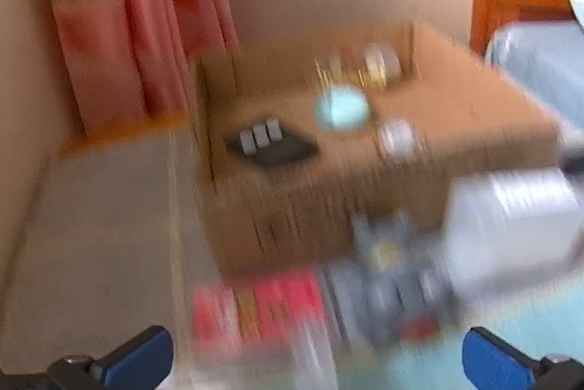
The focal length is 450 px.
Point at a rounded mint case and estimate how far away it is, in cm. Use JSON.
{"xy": [341, 109], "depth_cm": 38.4}
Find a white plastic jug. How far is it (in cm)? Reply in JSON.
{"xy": [514, 224], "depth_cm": 23.5}
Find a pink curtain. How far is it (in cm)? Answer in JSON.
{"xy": [125, 2], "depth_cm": 46.4}
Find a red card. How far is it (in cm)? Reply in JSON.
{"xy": [258, 307], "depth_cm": 26.3}
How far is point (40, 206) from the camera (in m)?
0.36
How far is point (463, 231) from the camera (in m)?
0.26
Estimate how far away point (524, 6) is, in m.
0.97
